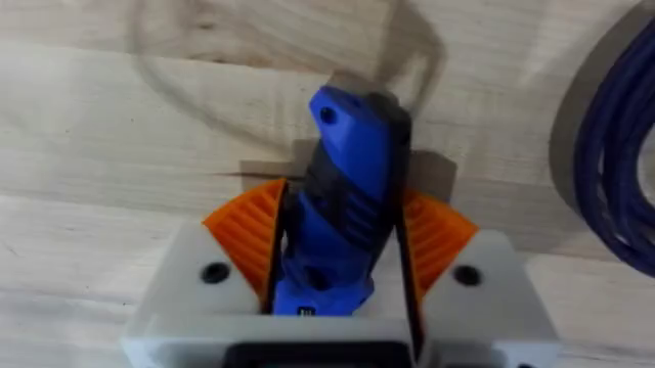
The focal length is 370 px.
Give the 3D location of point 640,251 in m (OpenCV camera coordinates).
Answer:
(0.151, 0.036, 0.183)

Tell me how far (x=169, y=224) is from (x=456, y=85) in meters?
0.18

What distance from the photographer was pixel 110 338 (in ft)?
0.96

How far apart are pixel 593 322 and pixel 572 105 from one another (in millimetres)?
163

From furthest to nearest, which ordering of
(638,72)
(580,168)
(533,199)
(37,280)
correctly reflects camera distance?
(37,280), (533,199), (580,168), (638,72)

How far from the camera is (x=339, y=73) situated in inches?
6.73

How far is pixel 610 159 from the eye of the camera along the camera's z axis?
170mm

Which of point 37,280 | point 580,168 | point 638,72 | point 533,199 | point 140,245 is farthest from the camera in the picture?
point 37,280

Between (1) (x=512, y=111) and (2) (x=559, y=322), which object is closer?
(1) (x=512, y=111)

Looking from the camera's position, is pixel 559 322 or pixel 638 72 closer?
pixel 638 72

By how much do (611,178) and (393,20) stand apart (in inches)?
4.87

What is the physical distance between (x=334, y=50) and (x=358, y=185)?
0.06 metres

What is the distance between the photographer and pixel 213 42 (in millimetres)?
167

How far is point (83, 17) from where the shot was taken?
0.541ft

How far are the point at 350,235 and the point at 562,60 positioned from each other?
4.74 inches

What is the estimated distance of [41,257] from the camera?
24.7 cm

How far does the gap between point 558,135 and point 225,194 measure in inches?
6.85

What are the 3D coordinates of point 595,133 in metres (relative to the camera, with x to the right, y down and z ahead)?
(0.116, -0.020, 0.165)

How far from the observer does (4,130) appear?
0.20 m

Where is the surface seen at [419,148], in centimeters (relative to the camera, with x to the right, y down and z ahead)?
(4.4, -1.5, 18.9)

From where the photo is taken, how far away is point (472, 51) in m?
0.16

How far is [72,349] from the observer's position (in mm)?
302

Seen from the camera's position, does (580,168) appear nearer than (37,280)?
Yes
